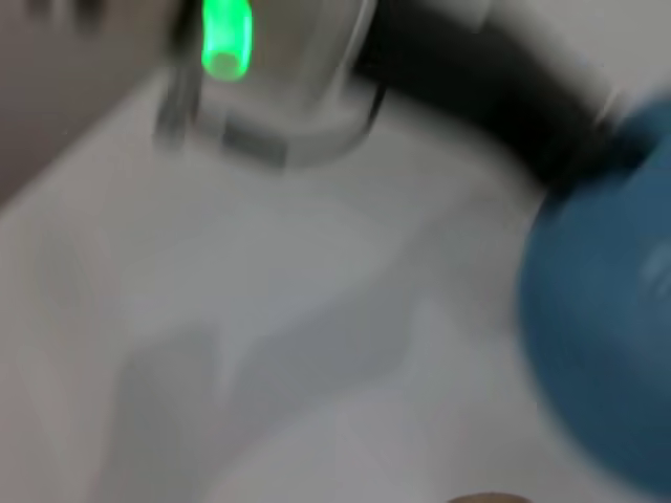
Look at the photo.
<question>Is point (x=122, y=390) more distant from the camera than 80 centimeters? Reply YES or NO.</question>
<answer>NO.</answer>
<question>Is point (x=63, y=258) more distant from the camera than 30 centimeters? Reply YES or NO.</question>
<answer>YES.</answer>
<question>Is point (x=449, y=253) more distant from the camera than 70 centimeters? Reply YES or NO.</question>
<answer>NO.</answer>
<question>Is point (x=44, y=72) more distant from the camera than 40 centimeters? Reply YES or NO.</question>
<answer>YES.</answer>
<question>Is point (x=344, y=385) more distant from the camera than 20 centimeters? Reply YES or NO.</question>
<answer>YES.</answer>
